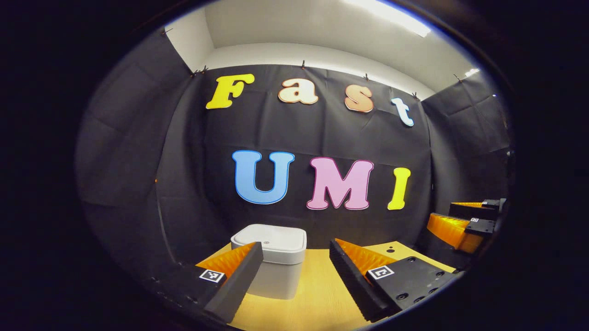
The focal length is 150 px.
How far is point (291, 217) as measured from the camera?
76.1 cm

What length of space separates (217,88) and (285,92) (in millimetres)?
462

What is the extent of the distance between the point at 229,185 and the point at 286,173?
32.2 centimetres

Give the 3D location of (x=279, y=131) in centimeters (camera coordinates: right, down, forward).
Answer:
(-8.3, -23.0, 75.2)

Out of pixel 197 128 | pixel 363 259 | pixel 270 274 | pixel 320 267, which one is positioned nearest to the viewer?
pixel 363 259

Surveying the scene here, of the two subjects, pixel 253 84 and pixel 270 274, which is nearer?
pixel 270 274

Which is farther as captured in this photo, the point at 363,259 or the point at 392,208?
the point at 392,208

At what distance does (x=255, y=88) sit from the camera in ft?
2.454

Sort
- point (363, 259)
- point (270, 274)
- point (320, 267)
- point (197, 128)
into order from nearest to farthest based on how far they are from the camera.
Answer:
point (363, 259)
point (270, 274)
point (320, 267)
point (197, 128)

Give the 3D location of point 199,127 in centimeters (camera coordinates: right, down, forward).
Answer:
(-57.6, -29.1, 72.1)

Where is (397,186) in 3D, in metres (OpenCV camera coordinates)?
(0.644, 0.121, 0.756)

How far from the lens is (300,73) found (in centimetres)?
77.7

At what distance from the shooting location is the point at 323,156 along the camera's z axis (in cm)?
76.5

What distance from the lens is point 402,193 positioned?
29.78 inches

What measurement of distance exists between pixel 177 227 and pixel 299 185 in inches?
31.85

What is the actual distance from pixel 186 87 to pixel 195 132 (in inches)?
17.45

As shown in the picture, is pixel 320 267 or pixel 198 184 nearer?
pixel 320 267

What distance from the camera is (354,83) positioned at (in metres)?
0.803

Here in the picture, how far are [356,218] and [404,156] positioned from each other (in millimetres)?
549

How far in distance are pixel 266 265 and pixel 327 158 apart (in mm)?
626

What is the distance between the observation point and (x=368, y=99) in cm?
79.9

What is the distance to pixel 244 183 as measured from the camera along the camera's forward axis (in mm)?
735

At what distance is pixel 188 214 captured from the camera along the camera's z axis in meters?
0.686
